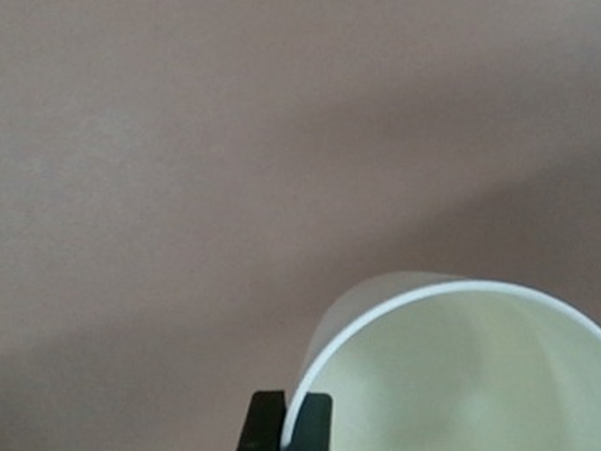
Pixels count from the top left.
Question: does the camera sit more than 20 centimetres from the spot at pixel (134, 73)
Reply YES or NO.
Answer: YES

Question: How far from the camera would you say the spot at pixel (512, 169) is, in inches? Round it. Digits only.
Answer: 15

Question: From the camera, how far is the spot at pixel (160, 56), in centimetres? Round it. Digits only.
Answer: 36

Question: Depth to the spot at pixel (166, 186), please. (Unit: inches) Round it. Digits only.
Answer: 15

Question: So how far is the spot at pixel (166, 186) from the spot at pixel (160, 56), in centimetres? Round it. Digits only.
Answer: 7

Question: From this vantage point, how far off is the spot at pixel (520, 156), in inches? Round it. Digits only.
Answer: 15

